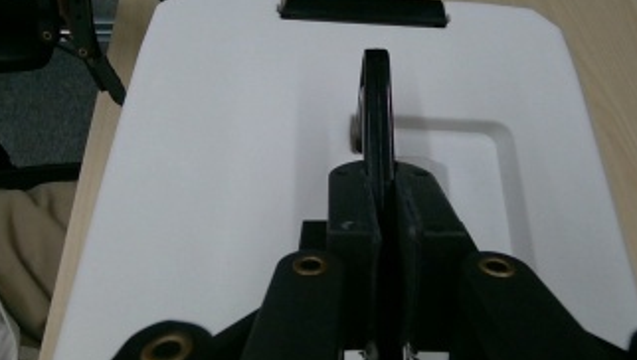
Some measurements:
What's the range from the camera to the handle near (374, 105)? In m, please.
0.117 metres

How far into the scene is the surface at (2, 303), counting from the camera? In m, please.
0.411 metres

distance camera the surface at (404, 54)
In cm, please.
17.0 centimetres

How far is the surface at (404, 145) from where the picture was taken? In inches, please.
6.4 inches

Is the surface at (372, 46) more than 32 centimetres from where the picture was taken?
No

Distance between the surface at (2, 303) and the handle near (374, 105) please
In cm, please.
44.6 centimetres

